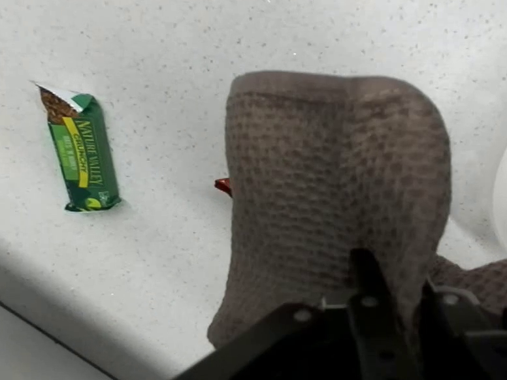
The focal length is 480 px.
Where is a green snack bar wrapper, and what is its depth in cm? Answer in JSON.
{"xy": [75, 113], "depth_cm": 40.3}
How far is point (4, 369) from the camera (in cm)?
50.6
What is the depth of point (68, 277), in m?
0.52
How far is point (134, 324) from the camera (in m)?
0.55
